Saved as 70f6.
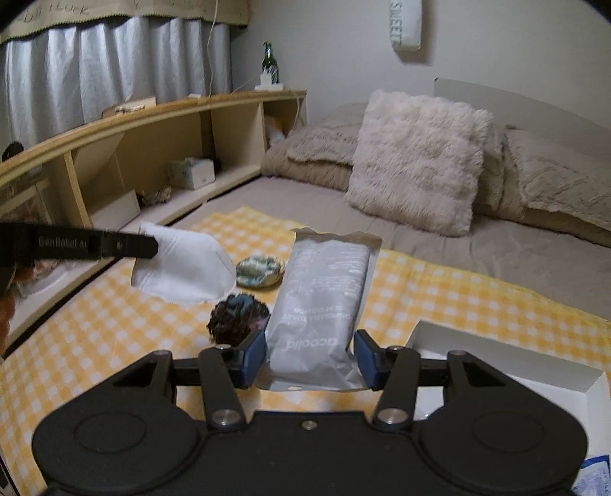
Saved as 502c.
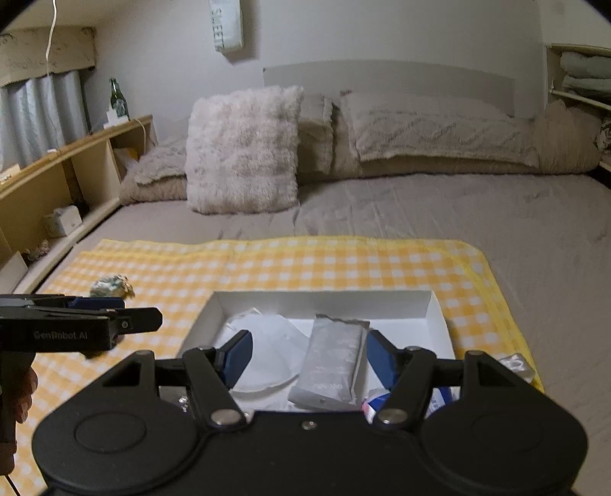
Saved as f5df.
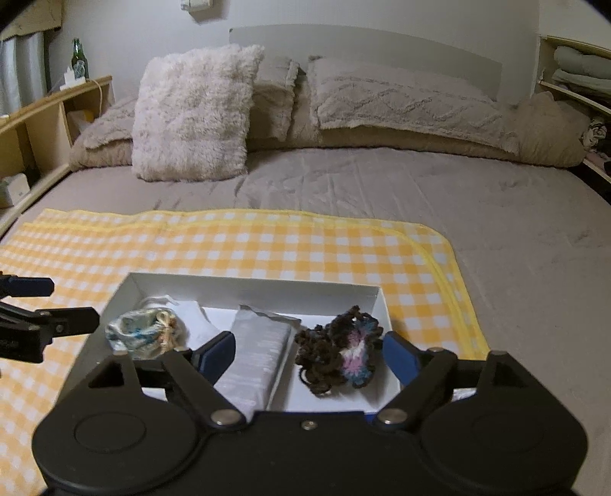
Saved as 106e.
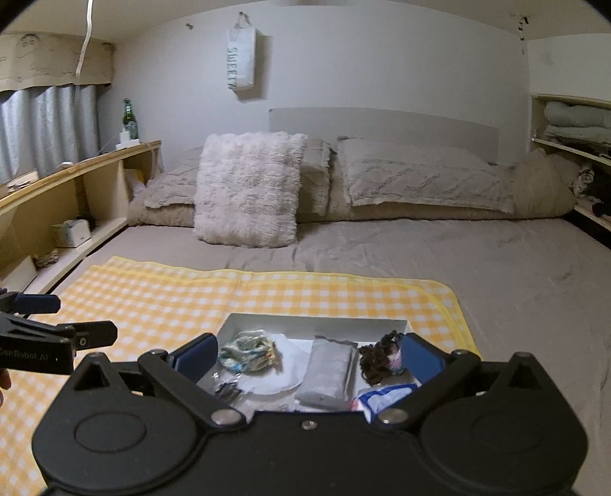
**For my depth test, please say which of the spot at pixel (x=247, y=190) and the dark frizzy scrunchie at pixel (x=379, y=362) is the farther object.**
spot at pixel (x=247, y=190)

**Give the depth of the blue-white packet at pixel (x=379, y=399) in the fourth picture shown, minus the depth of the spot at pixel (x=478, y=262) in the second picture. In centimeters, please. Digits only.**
-14.2

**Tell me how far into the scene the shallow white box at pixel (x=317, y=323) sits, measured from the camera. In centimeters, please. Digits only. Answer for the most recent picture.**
48.5

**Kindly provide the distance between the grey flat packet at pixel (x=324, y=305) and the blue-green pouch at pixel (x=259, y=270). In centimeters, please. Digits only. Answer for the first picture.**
33.8

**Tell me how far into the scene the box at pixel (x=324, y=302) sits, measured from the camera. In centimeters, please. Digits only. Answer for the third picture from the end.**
39.1

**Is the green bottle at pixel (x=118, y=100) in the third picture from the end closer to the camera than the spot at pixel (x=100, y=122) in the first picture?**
no

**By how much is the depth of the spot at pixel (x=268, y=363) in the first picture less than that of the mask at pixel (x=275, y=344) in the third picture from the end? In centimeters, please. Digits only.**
22.9

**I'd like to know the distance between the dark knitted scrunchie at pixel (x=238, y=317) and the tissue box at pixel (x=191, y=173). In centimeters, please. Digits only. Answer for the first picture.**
61.1

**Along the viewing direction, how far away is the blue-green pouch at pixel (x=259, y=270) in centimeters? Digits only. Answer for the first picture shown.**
47.4

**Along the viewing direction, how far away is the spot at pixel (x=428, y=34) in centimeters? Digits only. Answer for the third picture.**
77.9

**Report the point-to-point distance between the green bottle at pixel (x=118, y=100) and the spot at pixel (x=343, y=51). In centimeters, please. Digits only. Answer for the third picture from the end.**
102.9

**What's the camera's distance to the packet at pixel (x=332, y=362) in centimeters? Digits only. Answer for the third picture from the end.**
31.2

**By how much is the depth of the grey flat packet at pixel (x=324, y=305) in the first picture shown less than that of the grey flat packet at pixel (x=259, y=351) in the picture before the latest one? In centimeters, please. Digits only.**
11.9

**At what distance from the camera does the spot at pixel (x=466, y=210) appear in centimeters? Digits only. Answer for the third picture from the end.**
61.8

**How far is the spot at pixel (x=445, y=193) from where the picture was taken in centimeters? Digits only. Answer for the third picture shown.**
57.1

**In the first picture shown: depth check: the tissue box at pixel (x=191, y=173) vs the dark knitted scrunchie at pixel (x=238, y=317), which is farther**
tissue box

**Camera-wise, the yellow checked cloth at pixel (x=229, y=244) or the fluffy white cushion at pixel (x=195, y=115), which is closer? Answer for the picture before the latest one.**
yellow checked cloth

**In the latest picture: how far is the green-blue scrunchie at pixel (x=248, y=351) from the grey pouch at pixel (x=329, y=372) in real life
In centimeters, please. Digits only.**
12.4

